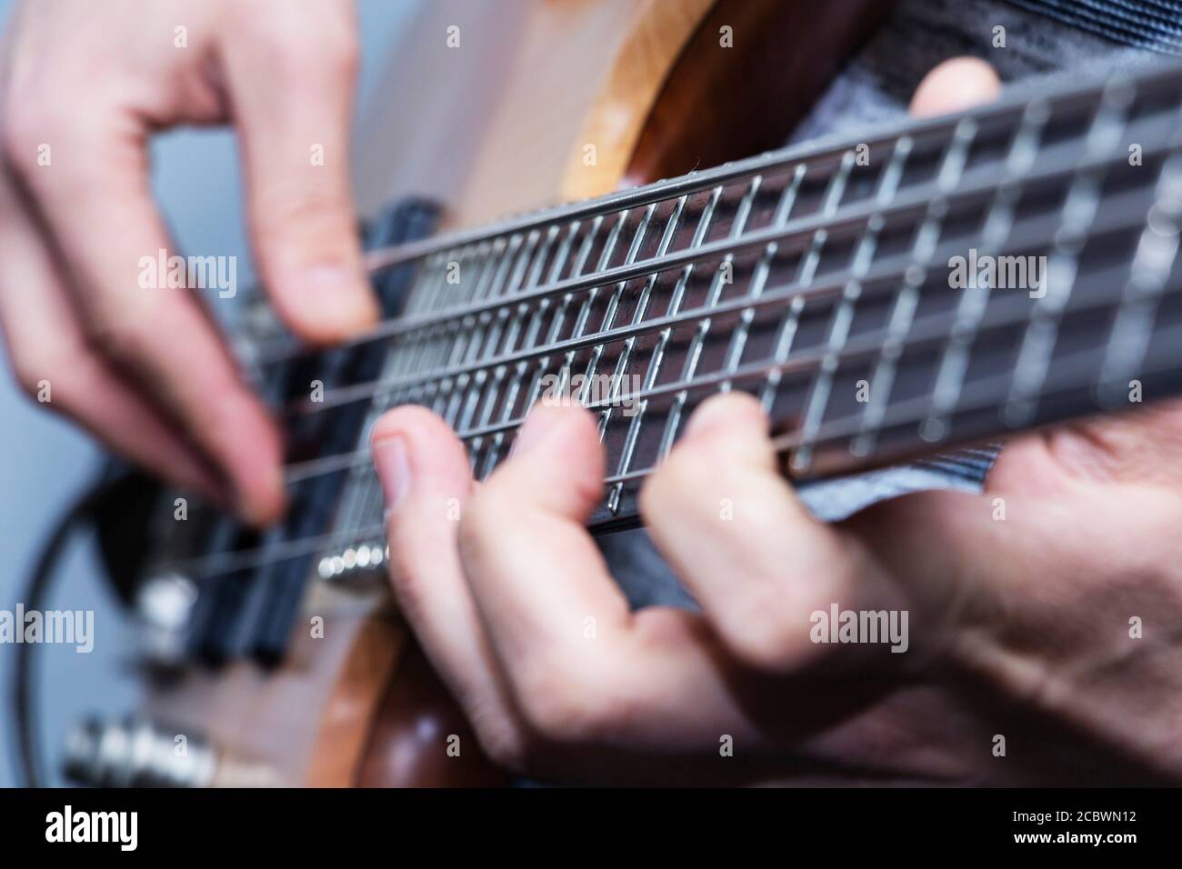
the black cable at [26, 649] depth beyond point [1176, 135] - 187 millimetres
depth to point [909, 344] - 187 millimetres
nearest pick (point [875, 314], point [596, 374]) - point [875, 314]
true distance point [1176, 135] to the black cable at [26, 649] - 280 millimetres
